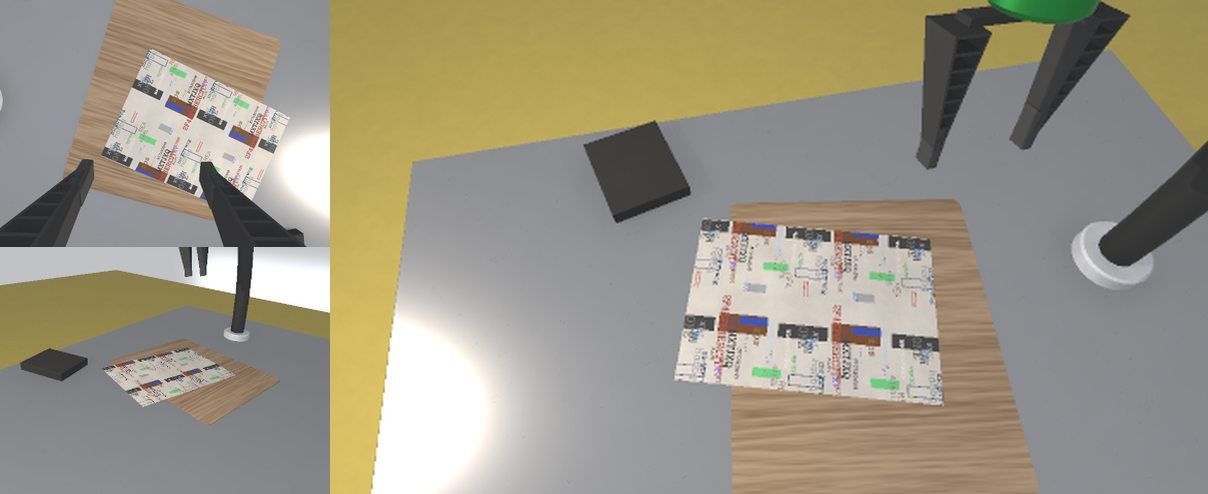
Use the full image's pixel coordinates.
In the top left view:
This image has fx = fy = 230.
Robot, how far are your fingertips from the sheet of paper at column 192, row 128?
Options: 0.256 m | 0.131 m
0.256 m
